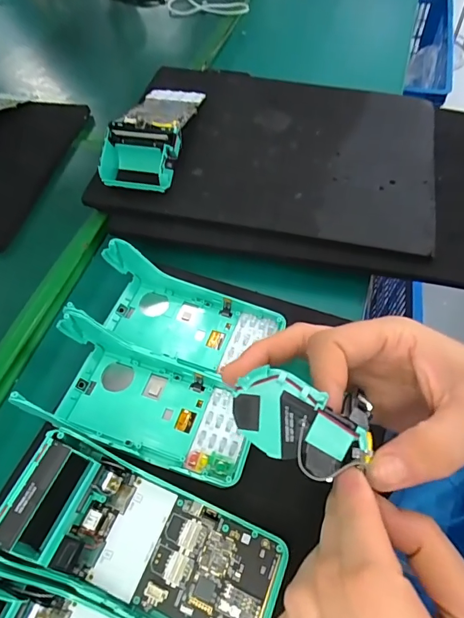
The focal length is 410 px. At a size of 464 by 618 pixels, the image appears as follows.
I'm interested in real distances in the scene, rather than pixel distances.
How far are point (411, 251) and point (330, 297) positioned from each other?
8.3 centimetres

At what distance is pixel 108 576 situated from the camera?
0.859 ft

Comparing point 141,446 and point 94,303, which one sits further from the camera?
point 94,303

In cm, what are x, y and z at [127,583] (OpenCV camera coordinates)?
(-6.6, 17.3, 25.8)

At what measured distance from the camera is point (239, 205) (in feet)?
1.309

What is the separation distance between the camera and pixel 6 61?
1.095 metres

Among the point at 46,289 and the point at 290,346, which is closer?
the point at 290,346

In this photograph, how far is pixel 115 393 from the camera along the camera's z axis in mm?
334

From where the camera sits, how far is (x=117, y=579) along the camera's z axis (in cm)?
26.0

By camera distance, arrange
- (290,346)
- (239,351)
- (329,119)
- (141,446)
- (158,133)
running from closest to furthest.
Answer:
(290,346) < (141,446) < (239,351) < (158,133) < (329,119)

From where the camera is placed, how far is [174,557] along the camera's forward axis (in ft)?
0.869

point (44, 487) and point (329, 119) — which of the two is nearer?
point (44, 487)

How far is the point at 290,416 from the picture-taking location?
0.185 metres

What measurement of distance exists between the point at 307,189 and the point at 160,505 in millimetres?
311

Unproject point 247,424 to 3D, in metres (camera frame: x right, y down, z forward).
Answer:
(0.007, 0.054, 0.190)

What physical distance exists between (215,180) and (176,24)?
49.9 centimetres

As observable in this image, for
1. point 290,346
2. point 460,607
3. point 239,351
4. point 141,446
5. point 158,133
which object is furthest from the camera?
point 158,133

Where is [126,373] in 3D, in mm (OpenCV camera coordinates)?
(-89, 54, 343)

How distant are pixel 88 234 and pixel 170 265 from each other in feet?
0.310

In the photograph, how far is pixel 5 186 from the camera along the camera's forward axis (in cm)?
50.9

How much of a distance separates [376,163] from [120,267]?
0.929ft

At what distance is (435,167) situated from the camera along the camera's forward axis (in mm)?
438

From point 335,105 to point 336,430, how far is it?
44.2 centimetres
